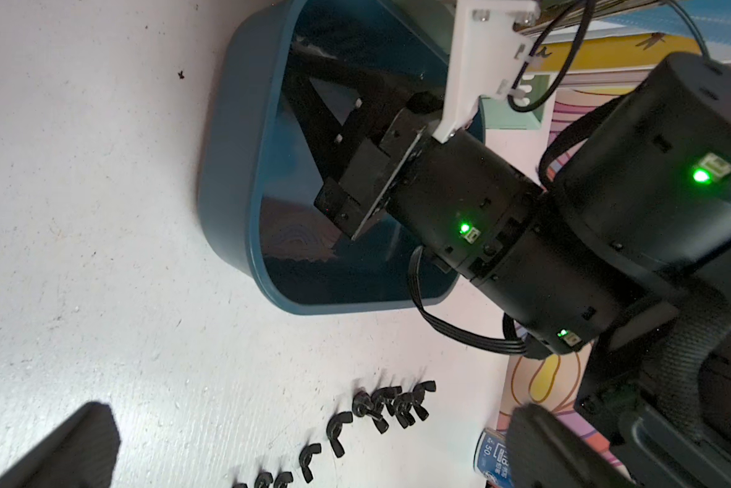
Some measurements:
what sideways move puts the gripper in line with the storage box at (229, 162)? left: 0.038 metres
up or down, end-effector frame, gripper line to the storage box at (229, 162), how far up: 0.011 metres
From the tips of the fingers, how far forward along the approach axis is the storage box at (229, 162)? 0.121 metres
